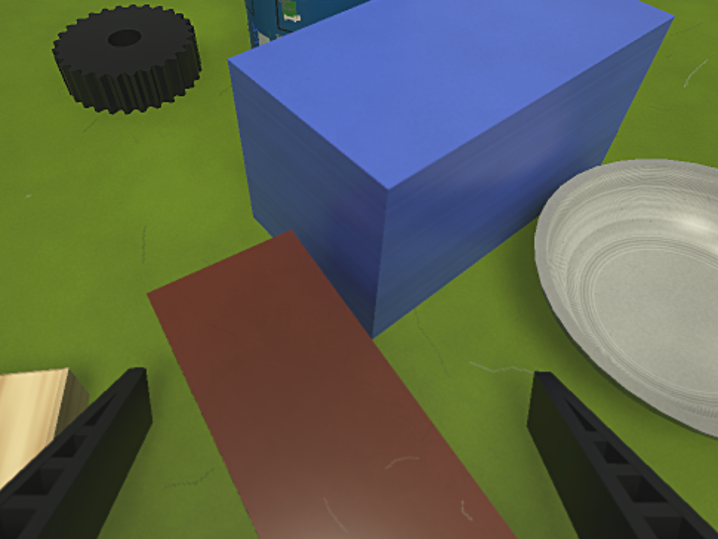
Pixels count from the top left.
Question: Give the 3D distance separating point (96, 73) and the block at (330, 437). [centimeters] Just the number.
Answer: 16.3

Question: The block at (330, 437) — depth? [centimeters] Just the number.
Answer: 10.8

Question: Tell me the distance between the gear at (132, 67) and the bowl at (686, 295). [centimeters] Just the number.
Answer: 19.7

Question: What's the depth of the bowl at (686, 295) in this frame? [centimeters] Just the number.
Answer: 16.0

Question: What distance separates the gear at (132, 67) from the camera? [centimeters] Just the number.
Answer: 19.7

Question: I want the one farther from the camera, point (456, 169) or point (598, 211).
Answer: point (598, 211)

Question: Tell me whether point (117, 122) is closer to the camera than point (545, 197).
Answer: No.

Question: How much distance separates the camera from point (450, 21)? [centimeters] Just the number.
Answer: 14.5

